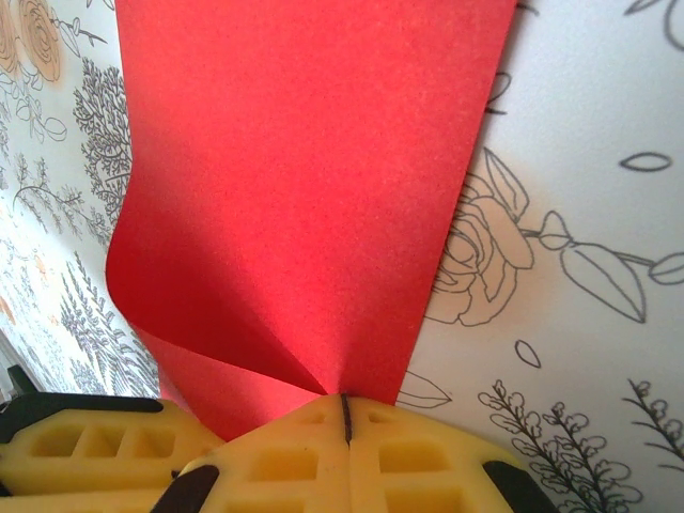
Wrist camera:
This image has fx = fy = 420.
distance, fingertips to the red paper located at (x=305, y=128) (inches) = 2.4
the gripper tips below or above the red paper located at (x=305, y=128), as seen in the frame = below
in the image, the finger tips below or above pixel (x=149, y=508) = above
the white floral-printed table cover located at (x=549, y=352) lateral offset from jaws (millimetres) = right 28
